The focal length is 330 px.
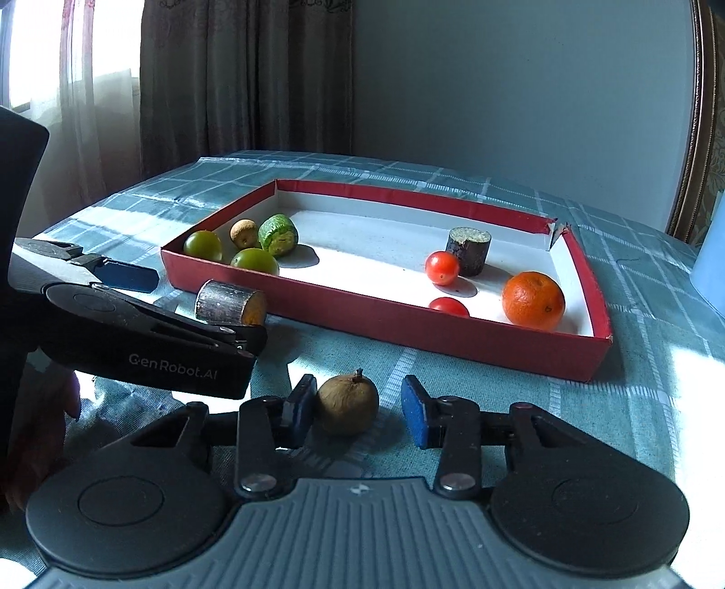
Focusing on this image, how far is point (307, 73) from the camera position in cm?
103.7

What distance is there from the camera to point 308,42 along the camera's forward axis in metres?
0.961

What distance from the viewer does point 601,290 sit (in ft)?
0.845

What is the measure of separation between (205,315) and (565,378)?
216 mm

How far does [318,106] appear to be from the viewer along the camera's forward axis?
3.688 feet

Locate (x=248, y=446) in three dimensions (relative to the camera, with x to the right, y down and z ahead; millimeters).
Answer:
(-24, 32, 68)

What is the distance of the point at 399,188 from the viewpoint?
454 mm

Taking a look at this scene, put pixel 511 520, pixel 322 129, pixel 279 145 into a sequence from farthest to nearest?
pixel 322 129
pixel 279 145
pixel 511 520

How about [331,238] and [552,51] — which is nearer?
[331,238]

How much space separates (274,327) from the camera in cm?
21.1

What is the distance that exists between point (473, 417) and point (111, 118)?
1.034m

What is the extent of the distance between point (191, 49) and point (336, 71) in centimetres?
62.1

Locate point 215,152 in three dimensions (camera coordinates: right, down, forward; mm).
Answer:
(-423, -444, 876)

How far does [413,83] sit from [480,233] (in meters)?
1.066

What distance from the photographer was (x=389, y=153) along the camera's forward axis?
1245 mm

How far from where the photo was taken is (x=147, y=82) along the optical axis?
0.628 metres

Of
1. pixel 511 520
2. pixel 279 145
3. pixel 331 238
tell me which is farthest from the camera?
pixel 279 145

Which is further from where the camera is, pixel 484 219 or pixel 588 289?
pixel 484 219

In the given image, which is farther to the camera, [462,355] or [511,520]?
[462,355]

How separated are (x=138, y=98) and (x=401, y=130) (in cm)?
91.7

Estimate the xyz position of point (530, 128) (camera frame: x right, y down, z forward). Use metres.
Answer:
(0.541, -0.543, 0.866)

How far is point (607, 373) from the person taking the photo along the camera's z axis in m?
0.176

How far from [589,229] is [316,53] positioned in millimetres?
1123
